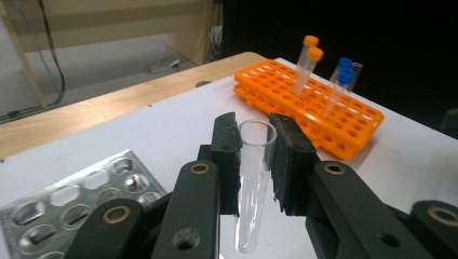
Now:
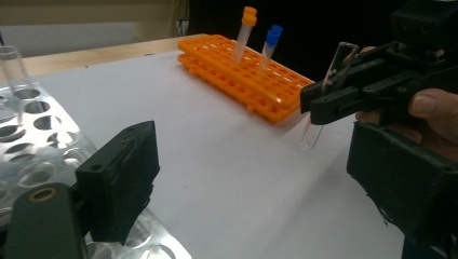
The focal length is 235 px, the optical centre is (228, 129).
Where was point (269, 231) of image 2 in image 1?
out of view
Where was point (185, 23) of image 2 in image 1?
[217, 28]
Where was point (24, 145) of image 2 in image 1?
hidden
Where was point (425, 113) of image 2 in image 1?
out of view
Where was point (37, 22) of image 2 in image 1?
[85, 42]
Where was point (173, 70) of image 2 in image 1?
[229, 101]
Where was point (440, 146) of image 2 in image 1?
out of view
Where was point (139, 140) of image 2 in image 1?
on the gripper
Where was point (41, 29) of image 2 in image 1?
[86, 45]
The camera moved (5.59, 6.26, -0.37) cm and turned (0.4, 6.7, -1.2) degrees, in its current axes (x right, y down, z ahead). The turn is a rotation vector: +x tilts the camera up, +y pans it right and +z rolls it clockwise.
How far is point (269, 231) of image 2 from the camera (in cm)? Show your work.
Same point in image 1: out of view, so can't triangulate
Depth ≈ 23.5 cm
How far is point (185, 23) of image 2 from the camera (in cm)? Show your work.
Same point in image 1: (217, 28)
Lens distortion: small
Without the rotation = (217, 28) rotated by (-0.4, -6.7, 1.2) degrees = (191, 28)
Disparity in x = 191 - 185 = 6 px, too small to triangulate
Depth ≈ 180.0 cm
